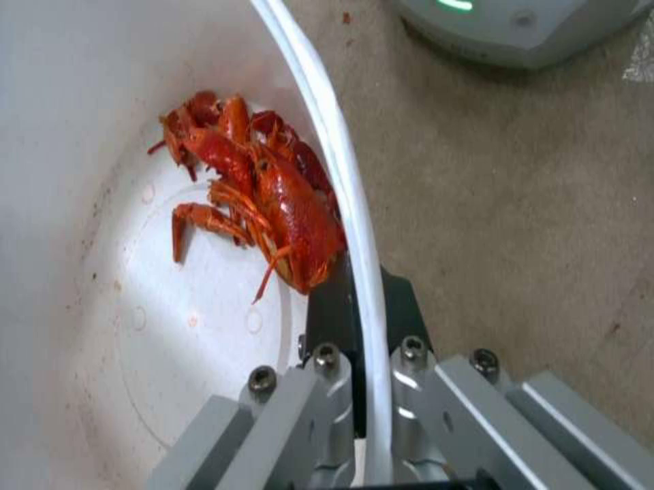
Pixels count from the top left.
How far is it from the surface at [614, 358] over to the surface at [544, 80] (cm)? Around 41.1 centimetres.
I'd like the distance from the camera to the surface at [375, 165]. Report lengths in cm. Around 80.2 centimetres.
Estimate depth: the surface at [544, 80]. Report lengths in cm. Around 64.4 centimetres.
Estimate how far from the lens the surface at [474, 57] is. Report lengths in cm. Around 65.0 centimetres.
